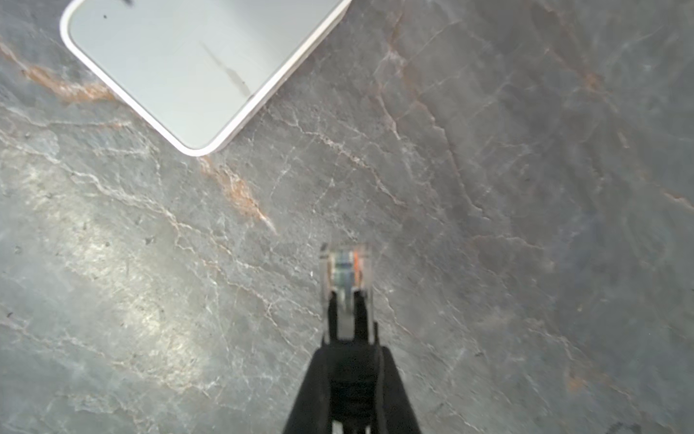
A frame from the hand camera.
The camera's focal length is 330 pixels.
Question: So how far away from us is the switch @ (210,27) in this picture? (in centimeters)
Answer: 12.4 centimeters

Question: Am I right that the point at (203,139) is closer to the camera than the point at (683,163), or not?
Answer: yep

Question: From the viewpoint of this shot, is the point at (369,125) under 40 centimeters away?
Answer: yep

Question: Compute the norm of the vector from the switch @ (210,27) to the point at (683,163). (in centimeters)
Answer: 29.5 centimeters

Question: Estimate how far from the lens the point at (611,305) is. (in centimeters)
Answer: 22.3 centimeters

Question: How far away from the viewer does the point at (227,235) sit? (in centimeters)
Answer: 16.3 centimeters

Question: What's the camera depth reading for the point at (15,271)? (in centimeters)
Answer: 14.8 centimeters

